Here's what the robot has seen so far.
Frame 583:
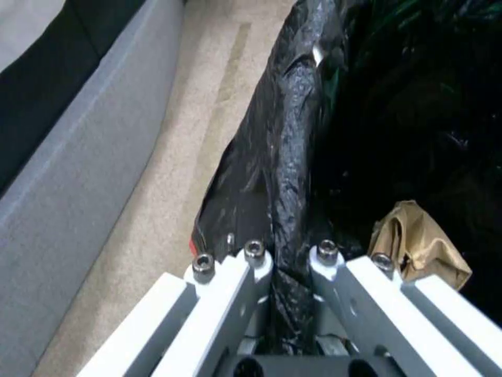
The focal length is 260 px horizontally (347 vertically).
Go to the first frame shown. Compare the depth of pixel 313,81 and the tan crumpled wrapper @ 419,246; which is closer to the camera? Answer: pixel 313,81
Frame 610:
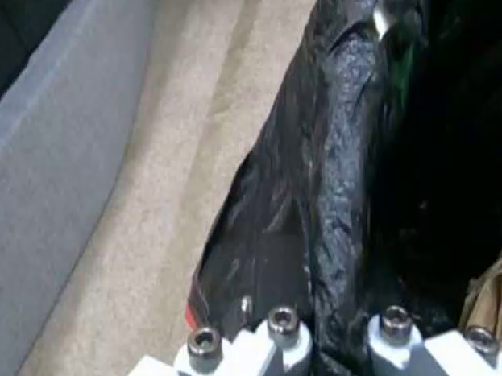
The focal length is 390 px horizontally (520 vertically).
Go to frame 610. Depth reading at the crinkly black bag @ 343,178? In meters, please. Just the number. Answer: 0.101
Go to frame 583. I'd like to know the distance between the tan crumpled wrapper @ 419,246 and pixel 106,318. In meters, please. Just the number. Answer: 0.458
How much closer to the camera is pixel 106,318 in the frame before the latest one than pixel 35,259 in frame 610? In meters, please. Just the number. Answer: 0.076
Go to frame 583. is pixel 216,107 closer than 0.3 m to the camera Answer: No
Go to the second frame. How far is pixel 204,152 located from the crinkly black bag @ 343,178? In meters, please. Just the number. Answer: 0.564
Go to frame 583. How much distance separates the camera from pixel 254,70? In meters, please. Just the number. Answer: 0.732
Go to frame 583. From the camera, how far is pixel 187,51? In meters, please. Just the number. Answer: 0.863
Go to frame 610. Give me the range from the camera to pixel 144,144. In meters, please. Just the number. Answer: 0.702
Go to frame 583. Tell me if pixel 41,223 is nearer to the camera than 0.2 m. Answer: No
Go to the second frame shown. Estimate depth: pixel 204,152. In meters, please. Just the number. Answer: 0.655
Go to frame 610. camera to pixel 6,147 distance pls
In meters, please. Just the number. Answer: 0.464
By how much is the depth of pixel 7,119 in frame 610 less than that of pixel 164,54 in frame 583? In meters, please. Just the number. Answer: 0.232
